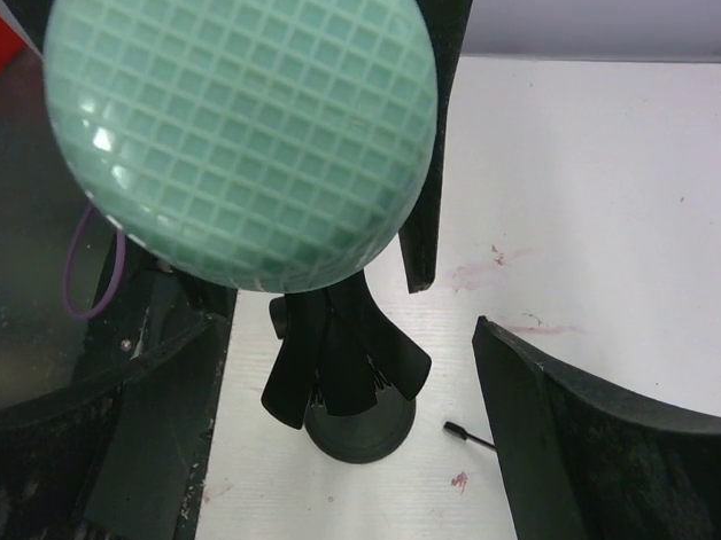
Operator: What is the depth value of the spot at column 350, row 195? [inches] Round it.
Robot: 3 inches.
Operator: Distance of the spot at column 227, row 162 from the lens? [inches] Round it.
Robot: 3 inches.
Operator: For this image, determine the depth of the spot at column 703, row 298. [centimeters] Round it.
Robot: 47 centimeters.
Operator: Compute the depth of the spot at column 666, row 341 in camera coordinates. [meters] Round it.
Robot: 0.45 meters.
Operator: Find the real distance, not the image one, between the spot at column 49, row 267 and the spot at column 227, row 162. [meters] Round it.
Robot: 0.53 meters.
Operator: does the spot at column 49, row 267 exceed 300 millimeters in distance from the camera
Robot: Yes.
